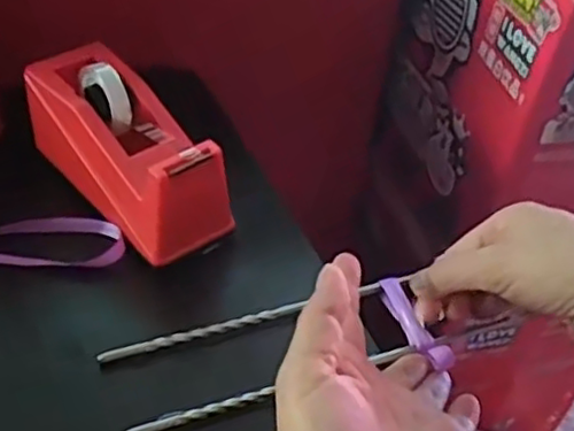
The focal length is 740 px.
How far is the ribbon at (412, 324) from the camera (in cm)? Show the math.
Edges: (381, 280), (448, 369)
Physical size ≈ 6.1 cm
Apparent size = √((448 - 381)² + (369 - 280)²) = 111 px
Distance from the camera = focal length × physical size / apparent size = 740 × 6.1 / 111 = 40.7 cm
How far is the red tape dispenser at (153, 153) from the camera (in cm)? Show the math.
Edges: (42, 60), (217, 239)
Physical size ≈ 15.3 cm
Apparent size = √((217 - 42)² + (239 - 60)²) = 250 px
Distance from the camera = focal length × physical size / apparent size = 740 × 15.3 / 250 = 45.3 cm
